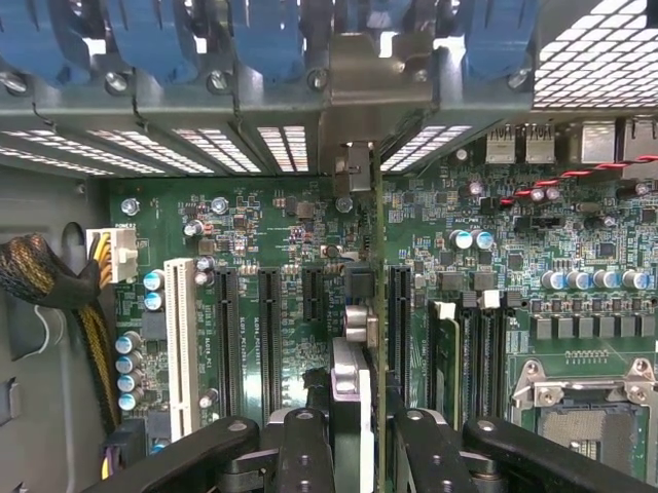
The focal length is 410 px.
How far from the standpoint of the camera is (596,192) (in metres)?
0.195

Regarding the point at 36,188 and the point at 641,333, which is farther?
the point at 641,333

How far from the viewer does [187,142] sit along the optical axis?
0.366 ft

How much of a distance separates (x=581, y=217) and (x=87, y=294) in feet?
0.714

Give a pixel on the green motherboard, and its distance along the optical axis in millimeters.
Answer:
[257,235], 193 millimeters

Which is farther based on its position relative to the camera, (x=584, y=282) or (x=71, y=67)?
(x=584, y=282)

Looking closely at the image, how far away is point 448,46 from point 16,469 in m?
0.187

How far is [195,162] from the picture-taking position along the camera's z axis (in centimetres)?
15.0

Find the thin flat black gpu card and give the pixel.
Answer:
(377, 308)

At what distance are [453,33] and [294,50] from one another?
0.103 feet

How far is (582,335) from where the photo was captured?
192 millimetres

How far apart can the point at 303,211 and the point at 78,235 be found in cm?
10.1

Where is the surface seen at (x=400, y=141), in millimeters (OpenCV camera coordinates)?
(22, -33, 120)

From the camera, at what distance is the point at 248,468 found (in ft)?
0.312

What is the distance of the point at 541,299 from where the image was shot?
19.7 cm

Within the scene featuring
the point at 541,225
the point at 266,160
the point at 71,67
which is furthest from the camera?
the point at 541,225

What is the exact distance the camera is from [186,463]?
0.277ft

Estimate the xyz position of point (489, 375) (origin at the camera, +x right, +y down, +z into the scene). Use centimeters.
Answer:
(7.9, 6.1, 19.7)

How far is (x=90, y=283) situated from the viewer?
0.476 ft
